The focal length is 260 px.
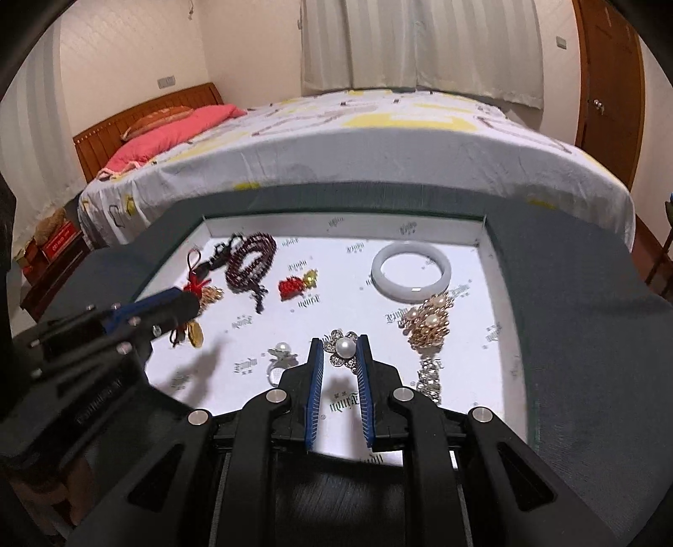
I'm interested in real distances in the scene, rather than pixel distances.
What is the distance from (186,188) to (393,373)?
2.178ft

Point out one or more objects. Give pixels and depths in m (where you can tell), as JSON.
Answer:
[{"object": "gold pearl brooch", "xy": [426, 322], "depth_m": 0.159}, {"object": "bed", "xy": [378, 139], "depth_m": 0.376}, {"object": "white jade bangle", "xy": [412, 272]}, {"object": "small red-and-gold ornament", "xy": [297, 284], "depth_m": 0.212}, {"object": "pearl flower brooch", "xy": [344, 347], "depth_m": 0.121}, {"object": "white tray", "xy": [489, 261], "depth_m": 0.195}]

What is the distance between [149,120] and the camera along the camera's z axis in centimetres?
86.8

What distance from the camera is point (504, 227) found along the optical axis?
0.269 meters

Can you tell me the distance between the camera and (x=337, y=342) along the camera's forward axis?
12.3cm

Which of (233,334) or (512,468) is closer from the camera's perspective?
(512,468)

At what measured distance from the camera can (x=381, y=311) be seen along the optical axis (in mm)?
193

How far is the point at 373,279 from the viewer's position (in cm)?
21.7

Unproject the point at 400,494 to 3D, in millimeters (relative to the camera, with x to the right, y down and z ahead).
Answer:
(33, 115, 102)

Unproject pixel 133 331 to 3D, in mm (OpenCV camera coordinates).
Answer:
(-93, 22, 87)

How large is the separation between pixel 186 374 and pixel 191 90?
2208 mm

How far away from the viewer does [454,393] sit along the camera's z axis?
5.43 inches

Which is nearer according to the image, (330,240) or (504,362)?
(504,362)

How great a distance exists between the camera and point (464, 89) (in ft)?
3.678

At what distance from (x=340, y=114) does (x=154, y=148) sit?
0.896m

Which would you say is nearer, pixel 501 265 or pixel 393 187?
pixel 501 265

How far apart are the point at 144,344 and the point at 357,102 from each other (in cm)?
104.7

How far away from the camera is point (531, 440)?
0.082 meters
